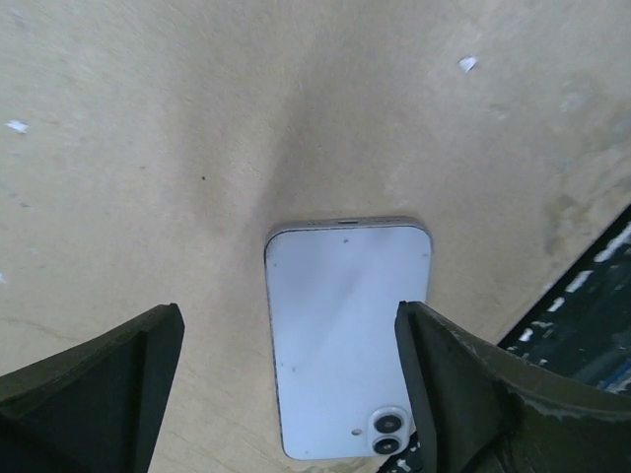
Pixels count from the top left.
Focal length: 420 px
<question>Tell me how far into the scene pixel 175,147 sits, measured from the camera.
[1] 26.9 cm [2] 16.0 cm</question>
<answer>[2] 16.0 cm</answer>
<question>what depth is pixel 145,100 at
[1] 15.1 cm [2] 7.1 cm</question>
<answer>[1] 15.1 cm</answer>
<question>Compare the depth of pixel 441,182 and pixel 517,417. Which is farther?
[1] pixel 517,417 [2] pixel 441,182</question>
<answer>[2] pixel 441,182</answer>
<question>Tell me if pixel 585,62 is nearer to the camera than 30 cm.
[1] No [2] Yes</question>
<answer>[2] Yes</answer>
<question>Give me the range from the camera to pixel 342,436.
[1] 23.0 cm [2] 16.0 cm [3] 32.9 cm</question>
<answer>[1] 23.0 cm</answer>
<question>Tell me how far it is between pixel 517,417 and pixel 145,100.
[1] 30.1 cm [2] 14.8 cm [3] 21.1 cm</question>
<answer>[2] 14.8 cm</answer>
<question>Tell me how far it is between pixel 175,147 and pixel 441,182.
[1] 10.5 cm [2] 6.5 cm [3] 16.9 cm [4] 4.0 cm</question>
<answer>[1] 10.5 cm</answer>
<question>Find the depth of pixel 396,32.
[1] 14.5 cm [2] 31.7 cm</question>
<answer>[1] 14.5 cm</answer>
